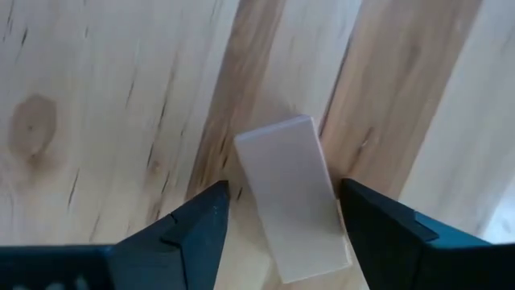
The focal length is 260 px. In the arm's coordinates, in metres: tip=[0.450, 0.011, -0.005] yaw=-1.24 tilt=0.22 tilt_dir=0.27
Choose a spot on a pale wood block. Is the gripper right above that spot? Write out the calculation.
Pale wood block: pixel (294, 201)
Going straight down, the gripper lands at: (288, 190)
Offset right in the picture ≈ 0.001 m
Offset up in the picture ≈ -0.003 m
Picture right, in the arm's axes = (cos(yaw), sin(yaw)) = (cos(-1.24), sin(-1.24)) = (0.325, -0.946)
Picture up, in the arm's axes = (-sin(yaw), cos(yaw)) = (0.946, 0.325)
Move = offset right × picture right + offset up × picture up = 0.001 × (0.325, -0.946) + (-0.003) × (0.946, 0.325) = (-0.003, -0.002) m
Goal = tip + move = (0.450, 0.011) + (-0.003, -0.002) = (0.447, 0.009) m
Distance to move = √((-0.003)² + (-0.002)²) = 0.004 m
Lined up (within 0.02 m)? 0.004 < 0.02, so yes
